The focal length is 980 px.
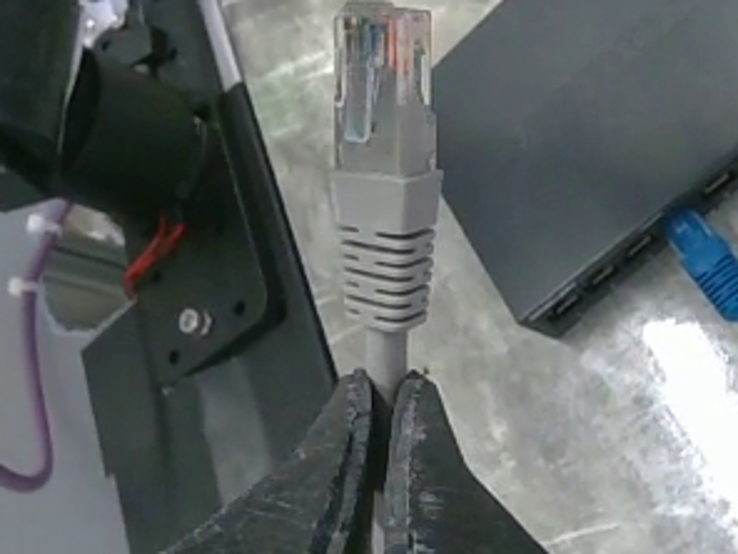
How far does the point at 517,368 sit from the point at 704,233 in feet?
0.257

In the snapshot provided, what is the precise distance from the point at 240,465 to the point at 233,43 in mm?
193

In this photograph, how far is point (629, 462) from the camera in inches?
11.40

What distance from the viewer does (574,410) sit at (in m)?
0.304

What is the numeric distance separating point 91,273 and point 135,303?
42 millimetres

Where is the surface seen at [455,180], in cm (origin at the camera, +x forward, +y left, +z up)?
(32.4, -2.9, 3.2)

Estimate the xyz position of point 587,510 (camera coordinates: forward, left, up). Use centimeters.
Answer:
(29.4, -6.6, -7.1)

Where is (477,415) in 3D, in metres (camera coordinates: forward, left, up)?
(0.326, -0.036, -0.046)

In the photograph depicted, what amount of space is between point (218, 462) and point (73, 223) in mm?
164

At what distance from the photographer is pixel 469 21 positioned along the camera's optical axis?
367 millimetres

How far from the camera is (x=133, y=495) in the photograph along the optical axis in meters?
0.416

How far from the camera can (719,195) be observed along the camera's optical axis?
282mm

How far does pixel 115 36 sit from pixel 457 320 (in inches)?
9.94

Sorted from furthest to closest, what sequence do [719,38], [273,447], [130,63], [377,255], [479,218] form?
1. [130,63]
2. [273,447]
3. [479,218]
4. [719,38]
5. [377,255]

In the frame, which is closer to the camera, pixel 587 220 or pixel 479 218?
pixel 587 220

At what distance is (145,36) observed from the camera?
1.535 feet

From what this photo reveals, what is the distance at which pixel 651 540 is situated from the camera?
0.280 meters

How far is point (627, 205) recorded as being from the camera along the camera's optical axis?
28.3 centimetres

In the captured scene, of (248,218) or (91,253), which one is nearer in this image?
(248,218)

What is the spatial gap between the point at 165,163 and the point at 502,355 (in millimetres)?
171

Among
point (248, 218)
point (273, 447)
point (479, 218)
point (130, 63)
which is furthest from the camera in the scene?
point (130, 63)

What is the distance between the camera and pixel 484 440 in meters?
0.323

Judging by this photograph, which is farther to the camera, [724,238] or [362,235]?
[724,238]
